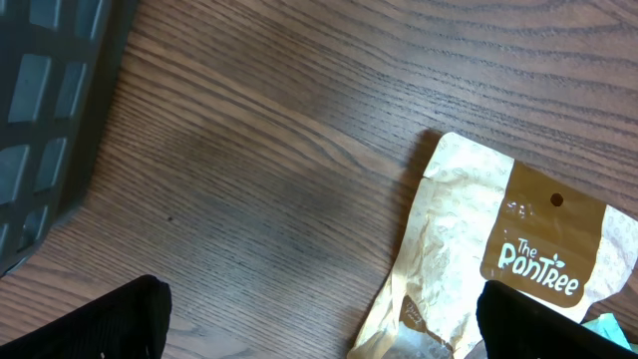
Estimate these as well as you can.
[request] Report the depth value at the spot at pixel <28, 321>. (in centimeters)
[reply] 23.4cm
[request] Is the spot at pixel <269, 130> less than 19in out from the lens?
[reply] Yes
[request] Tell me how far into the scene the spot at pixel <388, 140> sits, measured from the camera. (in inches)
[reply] 7.8in
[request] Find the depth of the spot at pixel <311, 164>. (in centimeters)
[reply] 20.2cm
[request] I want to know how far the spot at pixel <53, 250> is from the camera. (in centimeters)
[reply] 22.1cm
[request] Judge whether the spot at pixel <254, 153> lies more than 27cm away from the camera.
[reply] No
